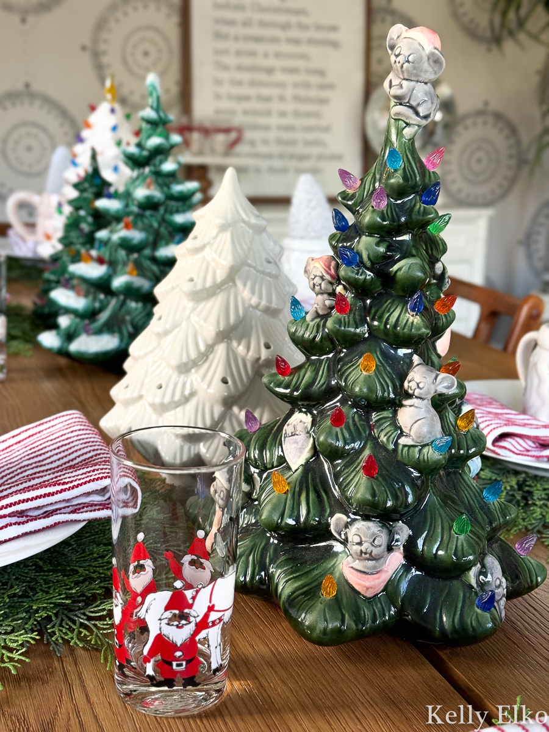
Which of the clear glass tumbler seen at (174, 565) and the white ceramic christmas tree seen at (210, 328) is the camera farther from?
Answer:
white ceramic christmas tree
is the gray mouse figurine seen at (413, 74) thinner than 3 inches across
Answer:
Yes
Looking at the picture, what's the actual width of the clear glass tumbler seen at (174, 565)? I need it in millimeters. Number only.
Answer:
65
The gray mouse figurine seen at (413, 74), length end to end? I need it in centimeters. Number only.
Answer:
6.0
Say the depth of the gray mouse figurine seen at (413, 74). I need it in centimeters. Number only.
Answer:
65.0
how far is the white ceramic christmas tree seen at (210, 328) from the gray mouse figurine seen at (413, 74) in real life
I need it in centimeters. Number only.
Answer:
27.7
